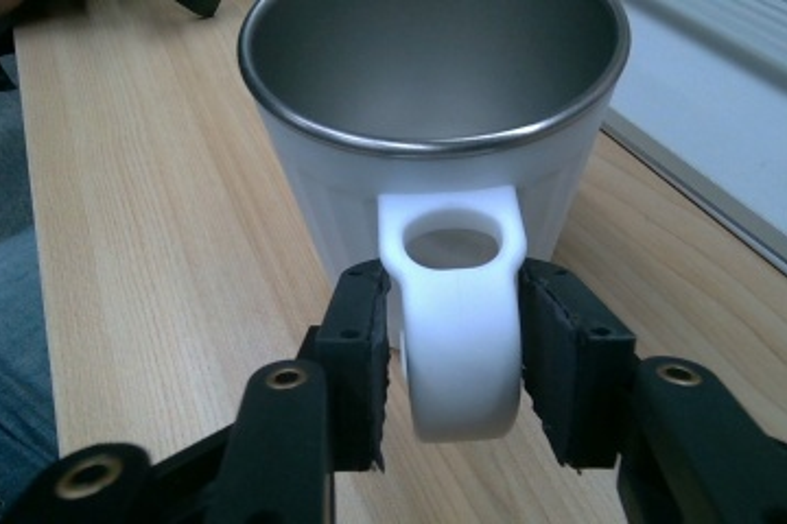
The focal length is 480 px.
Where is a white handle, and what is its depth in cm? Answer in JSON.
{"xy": [460, 346], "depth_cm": 7.0}
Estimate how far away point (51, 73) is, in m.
0.283
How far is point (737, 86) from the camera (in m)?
0.223
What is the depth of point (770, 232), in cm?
18.0
